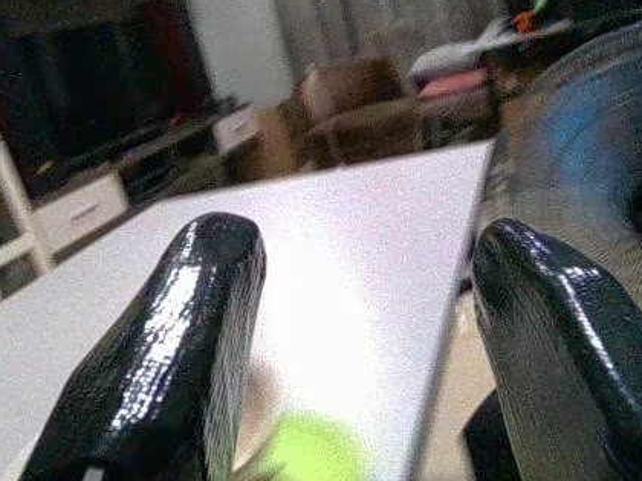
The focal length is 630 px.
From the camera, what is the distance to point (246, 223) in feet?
0.301

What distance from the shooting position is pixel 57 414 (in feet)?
0.208

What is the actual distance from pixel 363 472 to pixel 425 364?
0.382 ft

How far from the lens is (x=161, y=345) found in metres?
0.066

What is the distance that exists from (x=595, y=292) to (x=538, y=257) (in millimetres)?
10

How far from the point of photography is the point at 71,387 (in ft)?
0.213

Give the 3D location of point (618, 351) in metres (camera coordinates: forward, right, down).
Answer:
(0.066, 0.031, 0.011)

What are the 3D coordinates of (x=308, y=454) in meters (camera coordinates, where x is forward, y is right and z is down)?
(0.369, -0.007, 0.122)

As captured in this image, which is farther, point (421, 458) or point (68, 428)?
point (421, 458)

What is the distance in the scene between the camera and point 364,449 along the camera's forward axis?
1.254ft

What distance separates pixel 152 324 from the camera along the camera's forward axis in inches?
2.68

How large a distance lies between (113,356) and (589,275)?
5.6 cm

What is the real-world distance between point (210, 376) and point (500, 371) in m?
0.050

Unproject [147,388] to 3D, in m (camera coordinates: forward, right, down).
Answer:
(0.062, -0.017, 0.014)

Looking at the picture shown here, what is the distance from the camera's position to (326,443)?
373 mm

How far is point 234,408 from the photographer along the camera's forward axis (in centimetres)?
7.9

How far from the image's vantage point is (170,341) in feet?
0.216

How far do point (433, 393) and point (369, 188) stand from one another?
0.506 meters

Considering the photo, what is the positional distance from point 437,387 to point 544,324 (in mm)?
367
